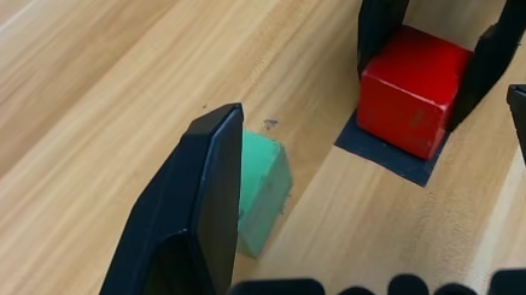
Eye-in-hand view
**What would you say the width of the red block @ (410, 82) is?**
0.041 m

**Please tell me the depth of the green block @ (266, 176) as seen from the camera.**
0.192 m

